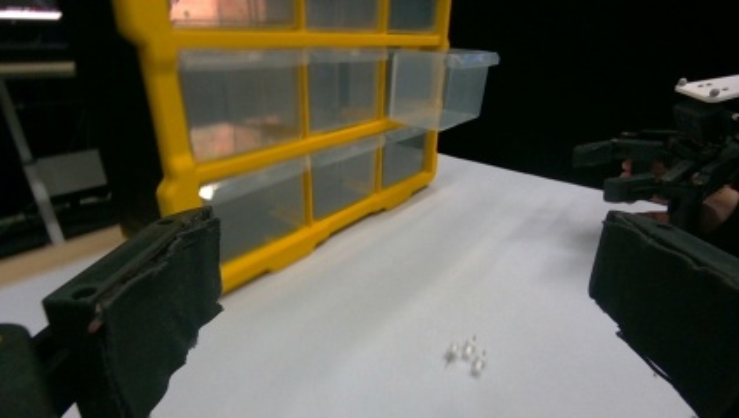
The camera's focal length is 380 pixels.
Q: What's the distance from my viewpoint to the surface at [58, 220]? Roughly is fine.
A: About 150 centimeters.
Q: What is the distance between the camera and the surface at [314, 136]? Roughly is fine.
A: About 38 centimeters.
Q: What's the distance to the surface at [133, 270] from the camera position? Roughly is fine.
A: About 7 centimeters.
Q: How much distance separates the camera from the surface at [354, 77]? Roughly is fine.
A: About 41 centimeters.
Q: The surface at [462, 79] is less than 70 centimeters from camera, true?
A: Yes.
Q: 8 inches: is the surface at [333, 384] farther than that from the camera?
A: Yes.
